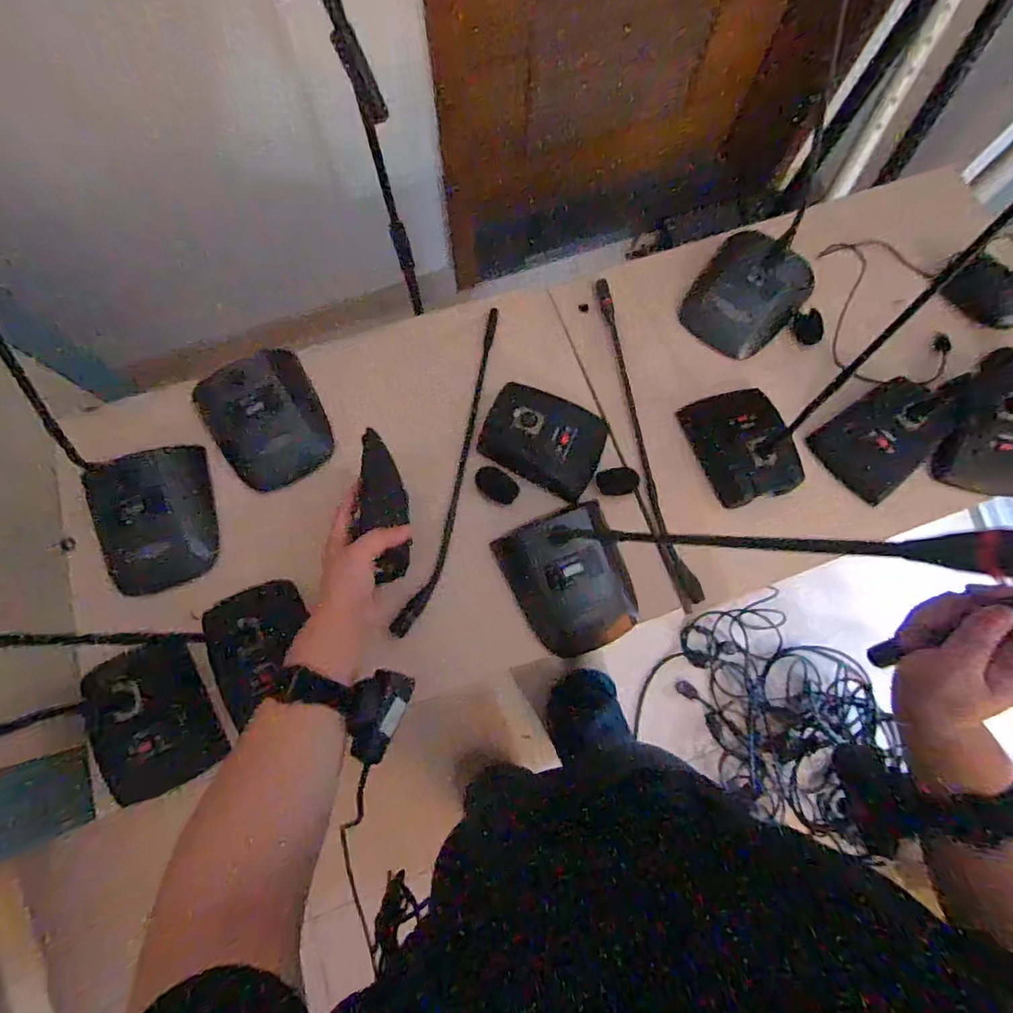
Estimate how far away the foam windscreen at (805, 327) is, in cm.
61.7
